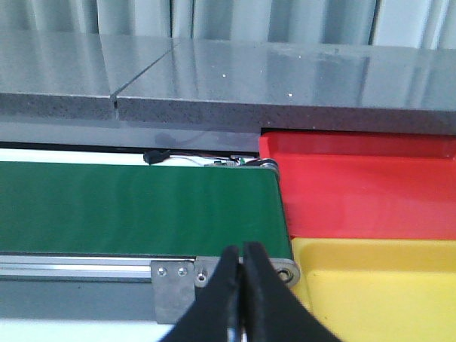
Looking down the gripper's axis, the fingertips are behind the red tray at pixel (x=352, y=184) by 37.8 cm.
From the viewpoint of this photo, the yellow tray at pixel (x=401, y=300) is 33.7 cm away.
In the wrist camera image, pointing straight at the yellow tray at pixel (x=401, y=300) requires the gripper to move down.
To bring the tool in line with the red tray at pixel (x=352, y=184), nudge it right.
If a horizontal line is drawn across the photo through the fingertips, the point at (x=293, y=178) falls above it.
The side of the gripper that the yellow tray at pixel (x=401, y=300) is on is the right.
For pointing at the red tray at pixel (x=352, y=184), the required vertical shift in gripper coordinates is down.
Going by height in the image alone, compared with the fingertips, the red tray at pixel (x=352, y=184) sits higher.
